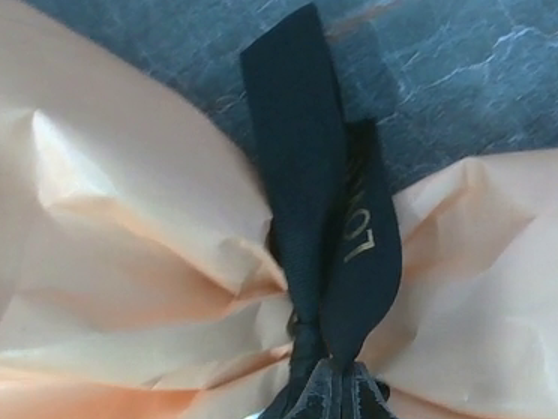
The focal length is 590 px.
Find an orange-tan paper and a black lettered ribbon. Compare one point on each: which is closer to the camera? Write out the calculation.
Orange-tan paper: pixel (81, 307), depth ≈ 13.8 cm
Black lettered ribbon: pixel (335, 238), depth ≈ 15.8 cm
Comparison: 13.8 < 15.8
Answer: orange-tan paper
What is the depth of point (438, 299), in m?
0.15
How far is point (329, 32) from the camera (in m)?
0.19
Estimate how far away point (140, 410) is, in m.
0.16
